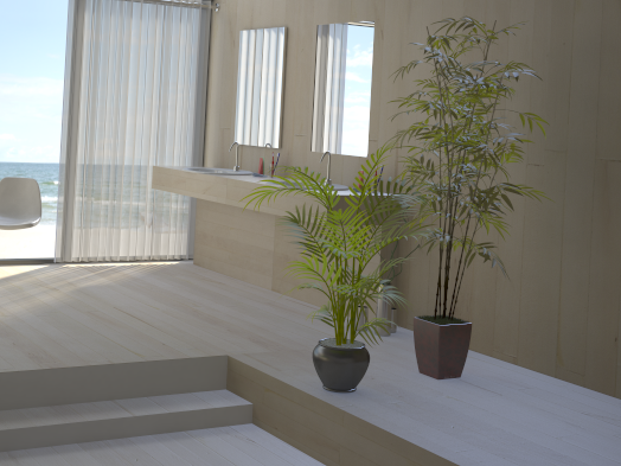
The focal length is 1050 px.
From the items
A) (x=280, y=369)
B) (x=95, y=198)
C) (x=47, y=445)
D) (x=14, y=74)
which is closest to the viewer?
(x=47, y=445)

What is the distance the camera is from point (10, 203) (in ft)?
24.2

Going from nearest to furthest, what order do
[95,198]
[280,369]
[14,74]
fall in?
1. [280,369]
2. [95,198]
3. [14,74]

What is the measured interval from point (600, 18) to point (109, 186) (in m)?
4.22

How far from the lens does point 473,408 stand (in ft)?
15.4

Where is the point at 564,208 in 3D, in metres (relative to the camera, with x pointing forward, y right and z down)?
(5.28, 1.25, -0.13)

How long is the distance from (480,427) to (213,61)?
4.69 m

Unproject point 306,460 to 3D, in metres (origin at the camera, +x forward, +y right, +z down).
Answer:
(4.69, -0.02, 0.97)

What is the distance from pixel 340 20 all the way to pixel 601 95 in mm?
2262

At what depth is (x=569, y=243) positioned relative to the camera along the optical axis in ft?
17.3

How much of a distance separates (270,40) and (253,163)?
3.04 feet

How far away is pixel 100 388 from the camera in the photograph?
16.4 ft

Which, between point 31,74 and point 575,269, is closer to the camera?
point 575,269

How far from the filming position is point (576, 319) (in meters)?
5.25

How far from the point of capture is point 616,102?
16.4 feet

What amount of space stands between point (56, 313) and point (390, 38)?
259cm

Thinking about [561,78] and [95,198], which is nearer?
[561,78]

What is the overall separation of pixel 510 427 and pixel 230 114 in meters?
4.27

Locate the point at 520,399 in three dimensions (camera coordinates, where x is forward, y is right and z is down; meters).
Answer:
(4.92, 0.94, 0.73)

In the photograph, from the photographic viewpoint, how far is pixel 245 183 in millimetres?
6846

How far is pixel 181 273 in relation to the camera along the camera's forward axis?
25.8 feet

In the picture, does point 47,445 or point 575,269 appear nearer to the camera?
point 47,445

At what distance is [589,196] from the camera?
5.14 m
